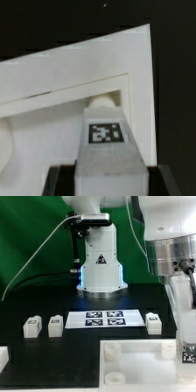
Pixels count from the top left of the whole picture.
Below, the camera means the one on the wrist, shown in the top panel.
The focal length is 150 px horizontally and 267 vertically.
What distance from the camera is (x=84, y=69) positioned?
13.2 cm

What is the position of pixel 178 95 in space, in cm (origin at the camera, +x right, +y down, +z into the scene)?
(8.3, -0.2, 16.1)

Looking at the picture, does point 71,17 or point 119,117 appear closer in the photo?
point 119,117

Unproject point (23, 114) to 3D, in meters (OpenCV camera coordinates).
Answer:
(-0.079, 0.010, 0.163)

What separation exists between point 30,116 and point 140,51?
116 mm

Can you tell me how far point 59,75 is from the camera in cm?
13.3

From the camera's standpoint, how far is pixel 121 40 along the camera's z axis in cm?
12.9

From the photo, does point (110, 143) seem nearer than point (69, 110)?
Yes

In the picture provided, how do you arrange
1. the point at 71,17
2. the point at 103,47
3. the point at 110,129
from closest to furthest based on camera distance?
the point at 110,129 → the point at 103,47 → the point at 71,17

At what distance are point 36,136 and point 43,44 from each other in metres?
0.055

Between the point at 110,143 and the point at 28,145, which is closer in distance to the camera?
the point at 110,143

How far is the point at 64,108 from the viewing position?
0.162m

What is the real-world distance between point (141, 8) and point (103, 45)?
5.2 cm

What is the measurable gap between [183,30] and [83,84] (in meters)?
0.106

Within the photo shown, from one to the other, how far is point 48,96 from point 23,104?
0.023 meters

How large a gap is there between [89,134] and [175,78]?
11.5cm

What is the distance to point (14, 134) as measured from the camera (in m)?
0.165

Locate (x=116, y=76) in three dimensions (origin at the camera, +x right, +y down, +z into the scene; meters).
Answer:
(0.016, -0.010, 0.132)

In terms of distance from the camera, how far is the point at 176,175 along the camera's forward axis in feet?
0.559

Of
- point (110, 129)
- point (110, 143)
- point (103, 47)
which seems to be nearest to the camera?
point (110, 143)

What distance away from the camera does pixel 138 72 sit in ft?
0.431

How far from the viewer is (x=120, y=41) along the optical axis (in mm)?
129

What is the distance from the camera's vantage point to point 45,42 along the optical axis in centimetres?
15.8
